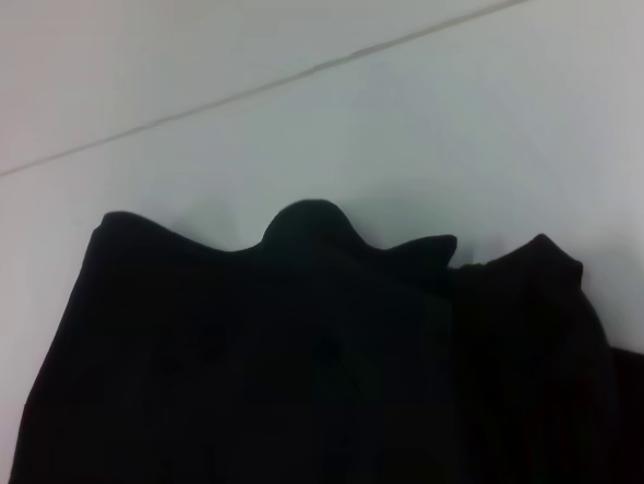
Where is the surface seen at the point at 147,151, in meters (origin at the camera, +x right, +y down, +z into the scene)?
(-0.110, -0.057, 0.420)

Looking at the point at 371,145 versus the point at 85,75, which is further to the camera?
the point at 85,75

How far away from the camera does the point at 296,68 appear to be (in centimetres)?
37.1

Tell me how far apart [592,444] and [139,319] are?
0.685 ft

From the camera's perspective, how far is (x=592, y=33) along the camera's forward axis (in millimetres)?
269

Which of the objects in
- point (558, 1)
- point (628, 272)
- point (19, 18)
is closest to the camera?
point (628, 272)

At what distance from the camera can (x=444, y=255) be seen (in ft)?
0.837

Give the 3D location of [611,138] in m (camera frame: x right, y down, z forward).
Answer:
(0.105, -0.038, 0.244)

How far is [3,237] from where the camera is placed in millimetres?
480

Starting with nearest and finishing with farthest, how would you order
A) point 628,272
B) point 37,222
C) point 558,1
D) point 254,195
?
point 628,272 < point 558,1 < point 254,195 < point 37,222

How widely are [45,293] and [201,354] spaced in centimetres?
16.8

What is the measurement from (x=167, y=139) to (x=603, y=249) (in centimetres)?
27.6

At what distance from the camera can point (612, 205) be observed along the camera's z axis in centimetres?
23.2

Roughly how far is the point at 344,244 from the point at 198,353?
8.4 cm

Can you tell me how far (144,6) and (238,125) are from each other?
0.197 meters

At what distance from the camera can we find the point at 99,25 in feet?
1.784

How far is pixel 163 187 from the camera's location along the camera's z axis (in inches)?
15.47

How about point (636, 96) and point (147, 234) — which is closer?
point (636, 96)

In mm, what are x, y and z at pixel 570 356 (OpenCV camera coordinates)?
(78, 36, 210)

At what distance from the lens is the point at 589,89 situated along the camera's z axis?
0.258m

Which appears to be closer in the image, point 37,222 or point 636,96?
point 636,96

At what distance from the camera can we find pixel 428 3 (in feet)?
1.088

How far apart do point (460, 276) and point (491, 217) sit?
3.0cm
